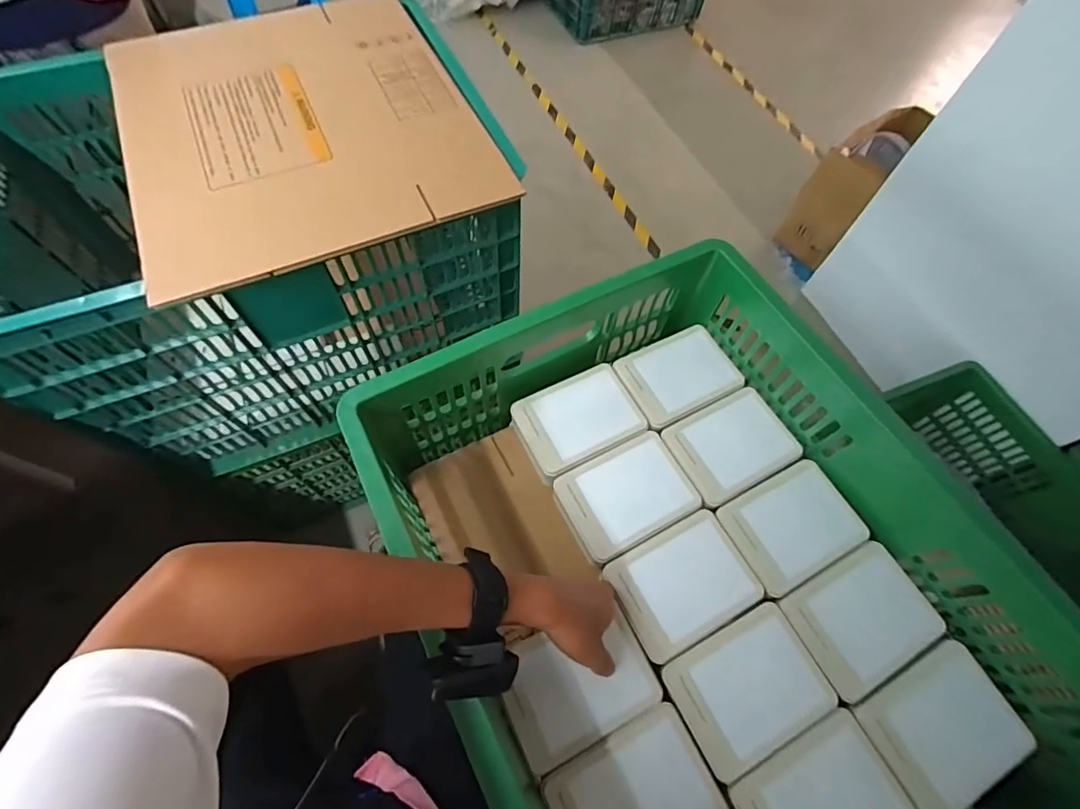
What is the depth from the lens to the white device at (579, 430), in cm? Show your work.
Edges: (525, 448), (628, 392)
Real size across the line of sight ≈ 14.0 cm
Apparent size = √((628 − 525)² + (448 − 392)²) = 117 px
Focal length ≈ 490 px
Distance from the camera = focal length × real size ÷ apparent size = 490 × 14.0 ÷ 117 = 58.6 cm
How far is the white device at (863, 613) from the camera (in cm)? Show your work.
Edges: (813, 656), (915, 585)
Real size across the line of sight ≈ 12.3 cm
Apparent size = √((915 − 813)² + (656 − 585)²) = 124 px
Distance from the camera = focal length × real size ÷ apparent size = 490 × 12.3 ÷ 124 = 48.6 cm
